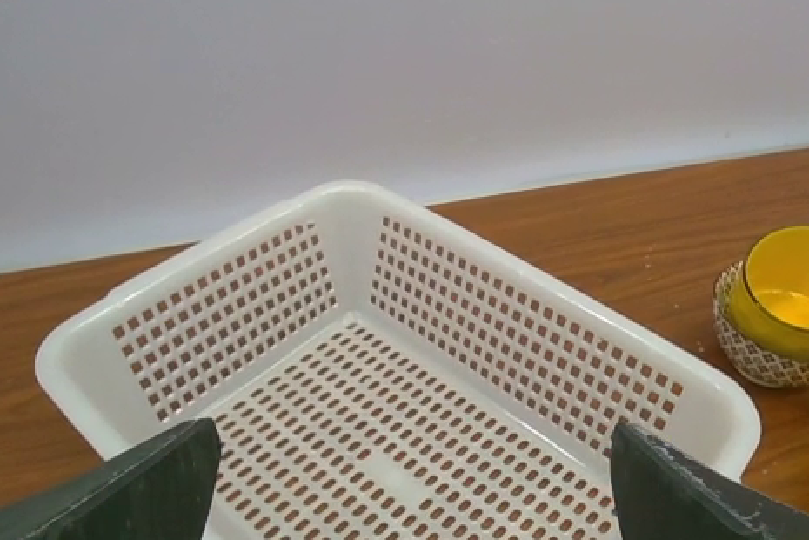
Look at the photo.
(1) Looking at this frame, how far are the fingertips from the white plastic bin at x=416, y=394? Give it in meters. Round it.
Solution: 0.35
